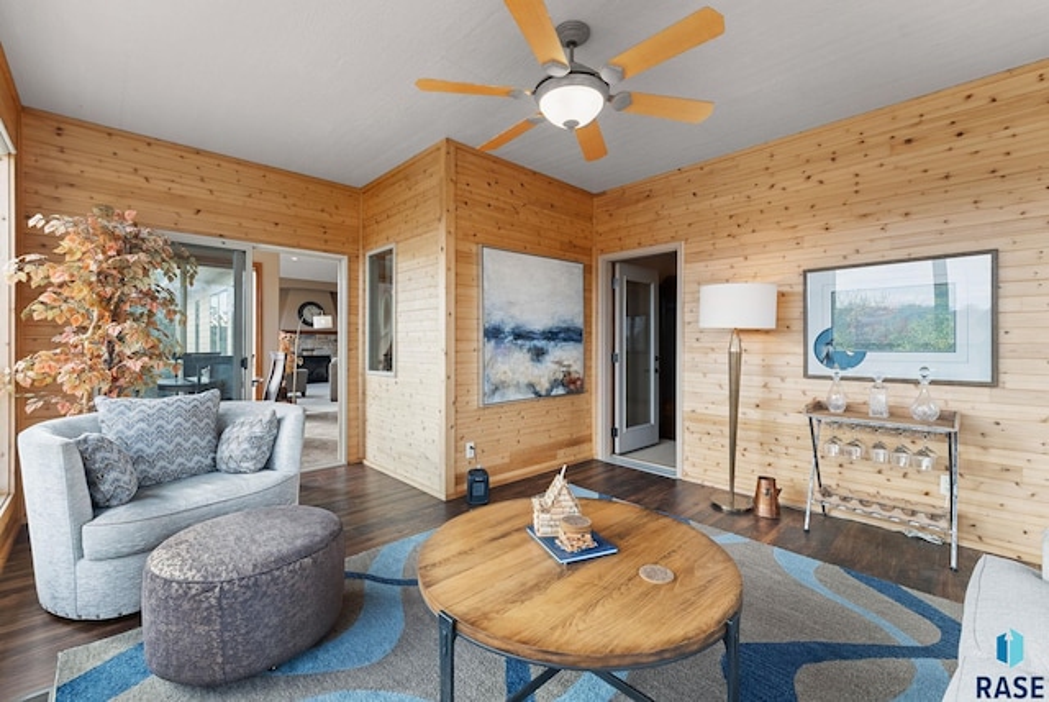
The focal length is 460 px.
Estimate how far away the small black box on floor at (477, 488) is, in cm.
360.0
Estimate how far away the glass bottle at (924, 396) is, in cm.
281.8
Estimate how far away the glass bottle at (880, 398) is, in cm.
301.0
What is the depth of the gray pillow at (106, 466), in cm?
213.9
